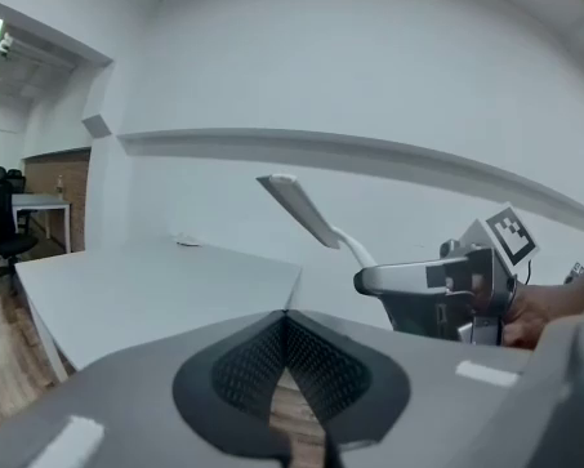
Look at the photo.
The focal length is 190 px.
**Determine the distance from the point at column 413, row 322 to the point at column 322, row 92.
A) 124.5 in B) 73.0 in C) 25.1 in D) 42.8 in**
D) 42.8 in

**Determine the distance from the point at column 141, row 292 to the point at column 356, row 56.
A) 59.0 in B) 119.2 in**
A) 59.0 in

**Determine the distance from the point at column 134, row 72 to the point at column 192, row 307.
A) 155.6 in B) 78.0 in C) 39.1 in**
B) 78.0 in

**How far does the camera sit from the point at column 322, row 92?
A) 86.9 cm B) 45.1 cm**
A) 86.9 cm

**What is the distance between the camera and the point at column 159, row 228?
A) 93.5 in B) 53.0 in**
B) 53.0 in

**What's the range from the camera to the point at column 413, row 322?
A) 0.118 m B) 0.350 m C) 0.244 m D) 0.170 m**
D) 0.170 m

